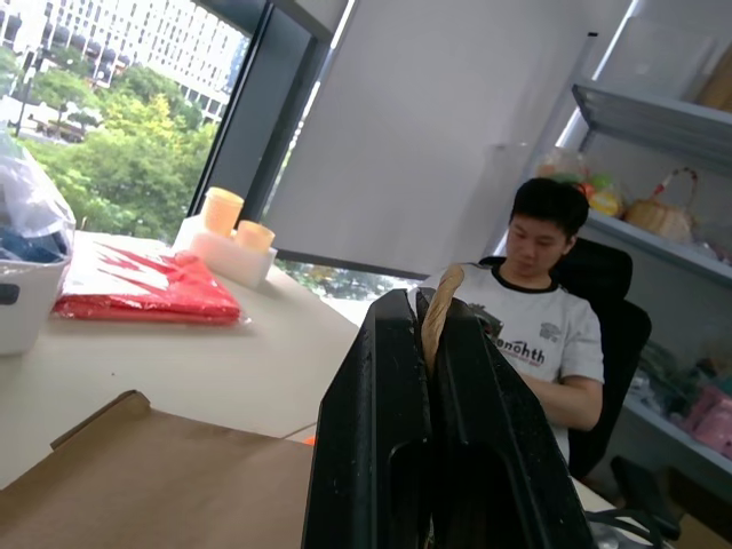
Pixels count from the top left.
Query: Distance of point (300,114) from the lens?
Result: 104.8 cm.
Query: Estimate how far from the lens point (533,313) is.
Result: 106.9 cm.
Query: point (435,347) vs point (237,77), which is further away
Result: Point (237,77).
